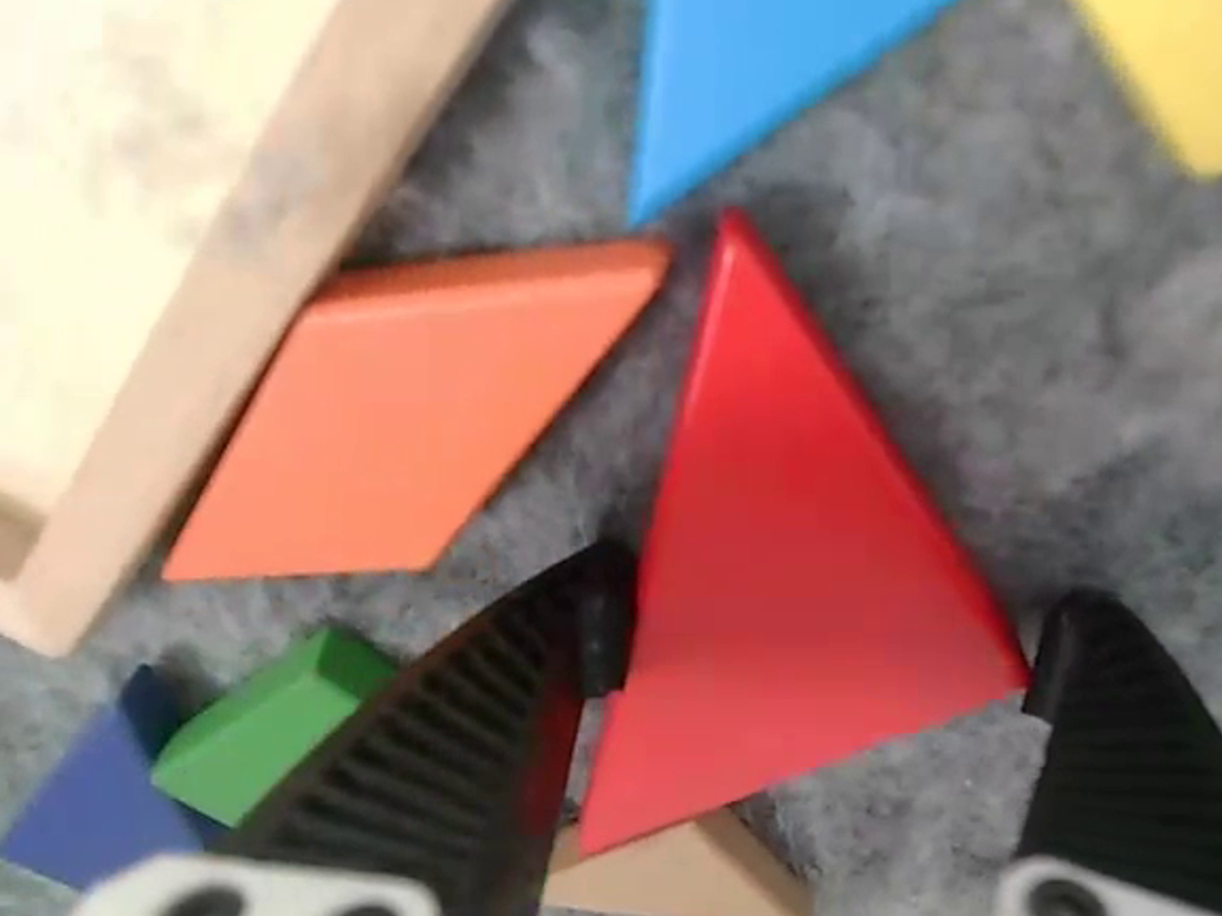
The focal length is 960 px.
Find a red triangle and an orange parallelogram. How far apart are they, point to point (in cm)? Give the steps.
Red triangle: pixel (798, 494), depth ~ 9.9 cm
Orange parallelogram: pixel (415, 417), depth ~ 9.6 cm
Difference across the image ~ 4.0 cm
Depth difference = 9.9 - 9.6 = 0.3 cm
Total distance = sqrt(difference across the image**2 + depth difference**2) = sqrt(4.0**2 + 0.3**2) = 4.0 cm
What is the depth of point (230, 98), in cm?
8.7
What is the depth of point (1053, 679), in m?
0.102
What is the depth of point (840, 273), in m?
0.092
